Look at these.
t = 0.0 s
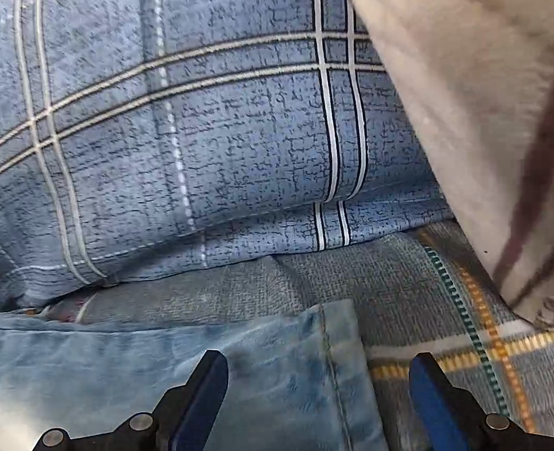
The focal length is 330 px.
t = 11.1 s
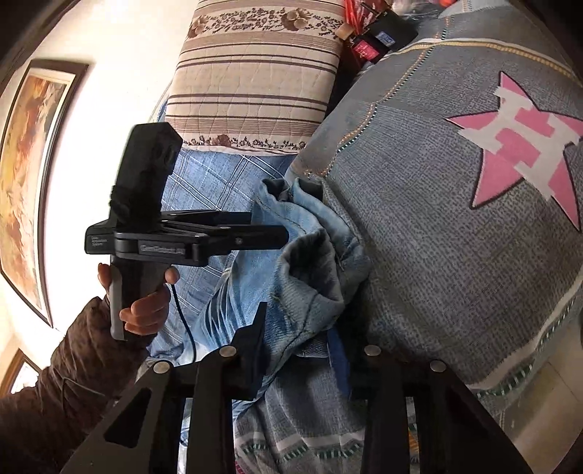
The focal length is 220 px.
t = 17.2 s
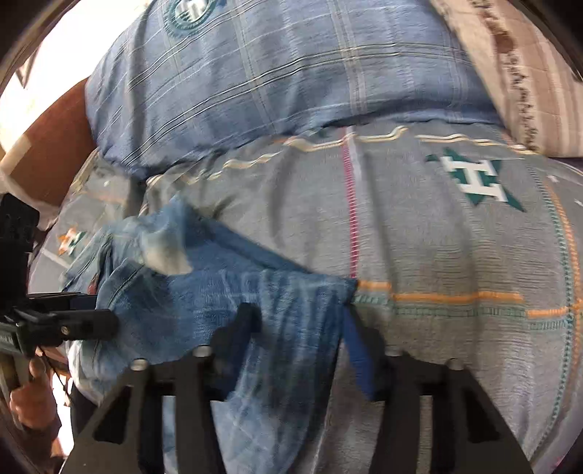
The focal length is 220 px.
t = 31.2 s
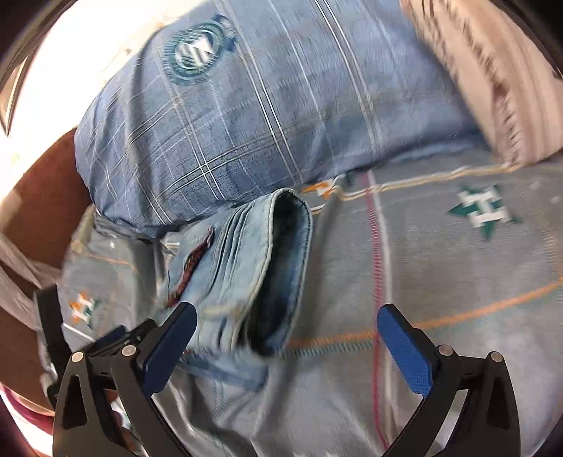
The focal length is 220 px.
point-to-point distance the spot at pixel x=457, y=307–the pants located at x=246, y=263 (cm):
21.4
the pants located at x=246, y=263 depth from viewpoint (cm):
21.5
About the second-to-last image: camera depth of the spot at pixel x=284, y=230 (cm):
19.7
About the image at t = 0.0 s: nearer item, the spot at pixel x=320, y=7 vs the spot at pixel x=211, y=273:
spot at pixel x=320, y=7
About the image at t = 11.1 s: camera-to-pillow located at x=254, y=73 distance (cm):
28.1
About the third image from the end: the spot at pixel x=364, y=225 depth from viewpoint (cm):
13.3
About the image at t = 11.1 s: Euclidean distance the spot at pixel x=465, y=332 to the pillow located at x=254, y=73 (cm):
40.5
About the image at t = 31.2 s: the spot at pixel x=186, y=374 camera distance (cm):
22.3
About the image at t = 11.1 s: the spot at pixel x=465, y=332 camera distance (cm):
6.2
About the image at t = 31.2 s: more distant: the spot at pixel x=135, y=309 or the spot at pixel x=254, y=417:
spot at pixel x=135, y=309
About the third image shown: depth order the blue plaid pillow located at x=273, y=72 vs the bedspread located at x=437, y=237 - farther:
blue plaid pillow
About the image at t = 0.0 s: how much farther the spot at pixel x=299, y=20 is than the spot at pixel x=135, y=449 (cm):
6.0
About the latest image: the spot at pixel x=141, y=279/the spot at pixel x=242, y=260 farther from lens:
spot at pixel x=141, y=279
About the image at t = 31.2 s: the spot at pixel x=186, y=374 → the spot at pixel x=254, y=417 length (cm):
11.2
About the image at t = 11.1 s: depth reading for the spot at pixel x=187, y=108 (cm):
30.3
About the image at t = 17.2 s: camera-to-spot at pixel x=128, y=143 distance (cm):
38.0
